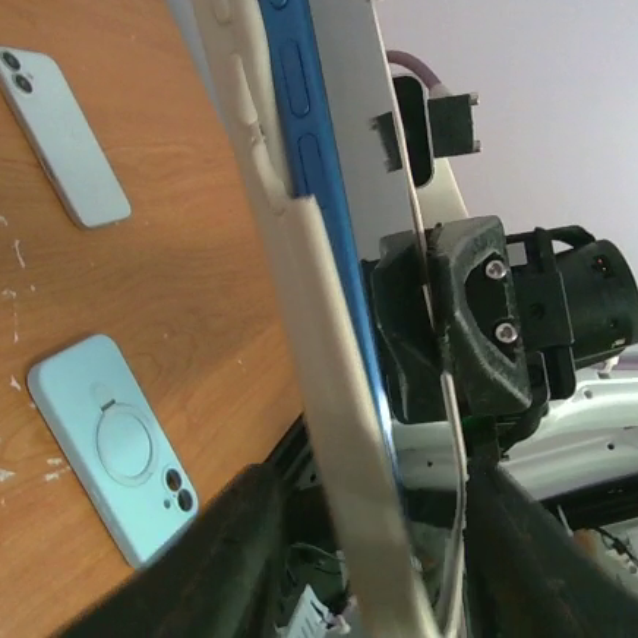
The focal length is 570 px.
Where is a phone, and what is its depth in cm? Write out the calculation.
Position in the image: (32, 82)
Edges: (14, 48), (107, 224)
Apparent size = sqrt((107 - 14)**2 + (224 - 48)**2) = 199 px
True size ~ 14.8 cm
Depth = focal length * true size / apparent size = 570 * 14.8 / 199 = 42.4 cm
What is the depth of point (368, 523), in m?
0.09
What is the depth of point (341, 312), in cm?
8.2
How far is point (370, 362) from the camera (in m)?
0.09
